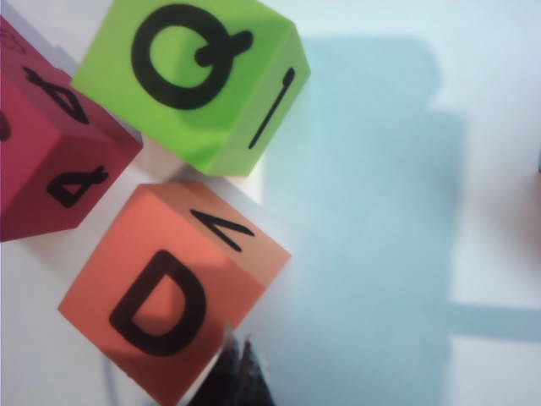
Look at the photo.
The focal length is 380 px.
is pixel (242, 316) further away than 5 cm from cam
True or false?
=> true
